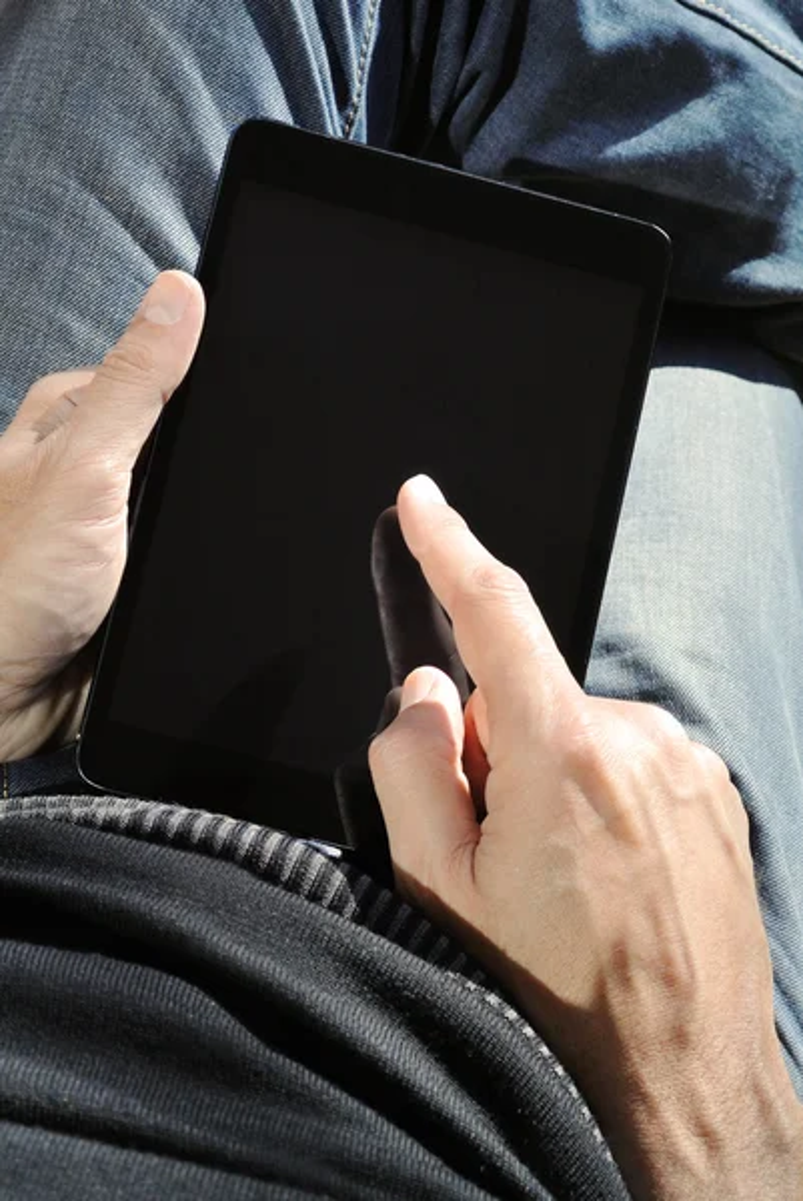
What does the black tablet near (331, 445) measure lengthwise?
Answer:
209mm
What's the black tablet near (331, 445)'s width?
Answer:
139mm
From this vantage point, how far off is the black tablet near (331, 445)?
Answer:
506mm
